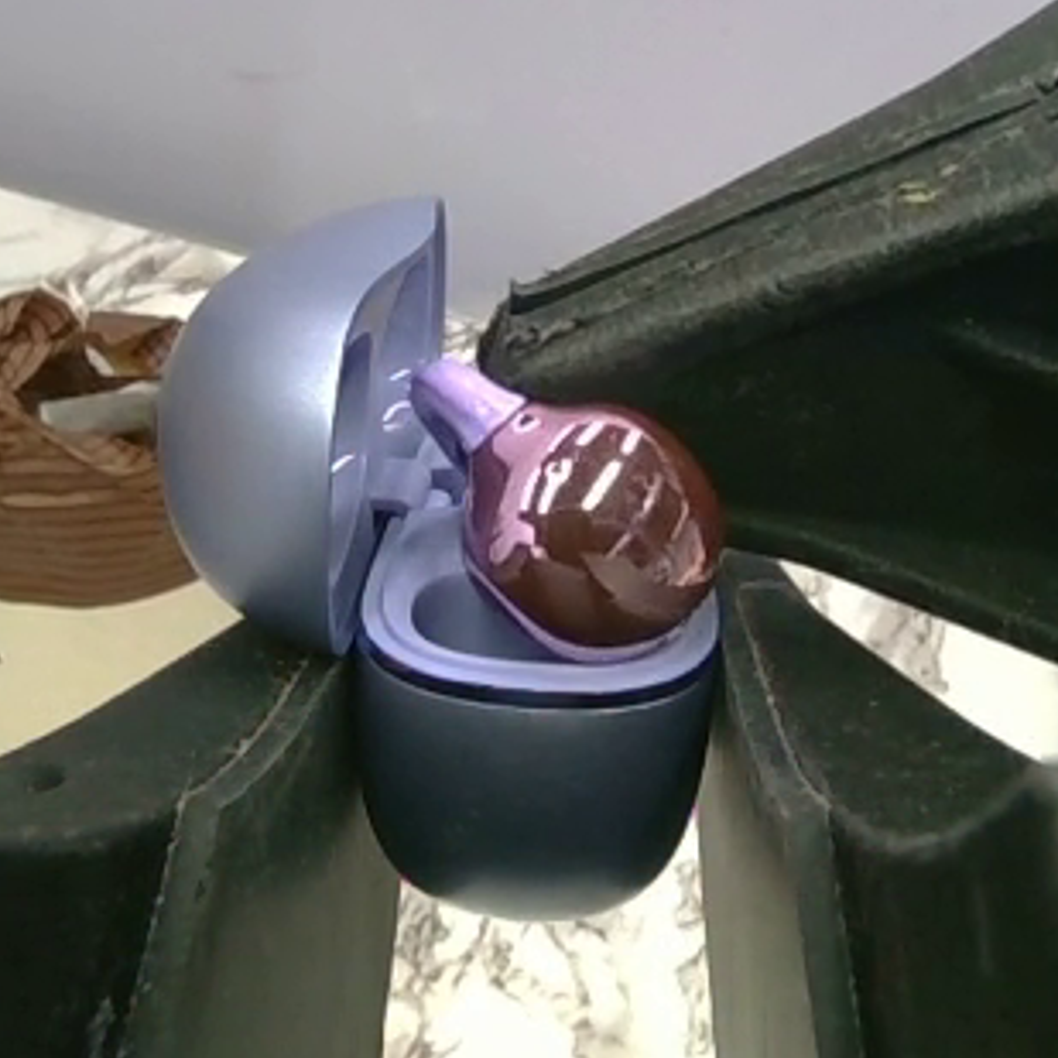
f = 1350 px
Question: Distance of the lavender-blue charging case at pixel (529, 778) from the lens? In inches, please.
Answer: The camera is 3.0 in from the lavender-blue charging case at pixel (529, 778).

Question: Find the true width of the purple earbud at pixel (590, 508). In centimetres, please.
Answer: 1.6 cm, roughly.

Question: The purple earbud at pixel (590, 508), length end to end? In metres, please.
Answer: 0.027 m or so.

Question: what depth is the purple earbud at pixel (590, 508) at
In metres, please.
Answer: 0.091 m.

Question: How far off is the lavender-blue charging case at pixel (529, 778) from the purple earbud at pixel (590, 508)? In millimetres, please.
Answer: About 20 mm apart.

